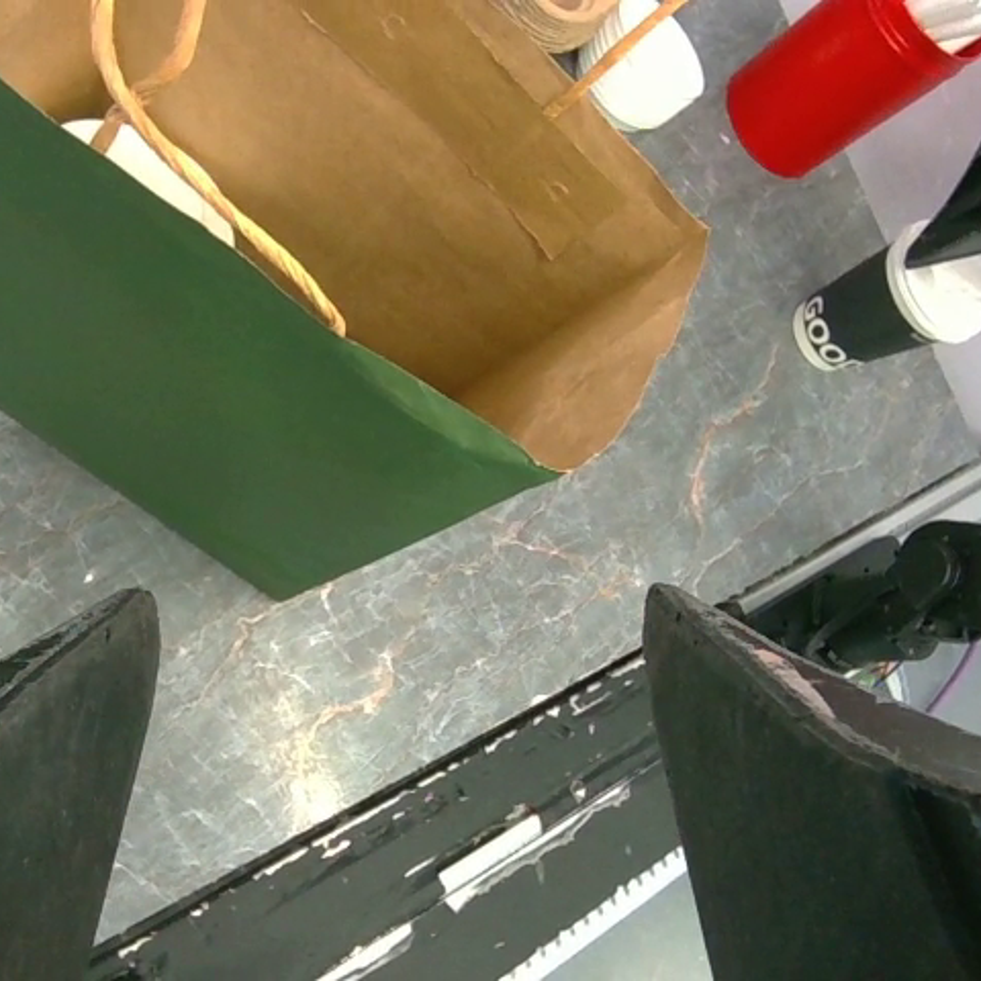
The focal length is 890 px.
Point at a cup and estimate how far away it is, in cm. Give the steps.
Pixel: (890, 307)
Edges: (863, 262), (921, 343)
Size in pixels = √((921 - 863)² + (343 - 262)²) = 100 px
Physical size ≈ 7.2 cm
Distance = focal length · physical size / size in pixels = 890 · 7.2 / 100 = 64.1 cm
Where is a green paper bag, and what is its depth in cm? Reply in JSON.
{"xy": [487, 229], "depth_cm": 33.2}
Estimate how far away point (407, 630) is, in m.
0.502
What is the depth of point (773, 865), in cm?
9.5
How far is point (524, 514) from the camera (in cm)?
55.3
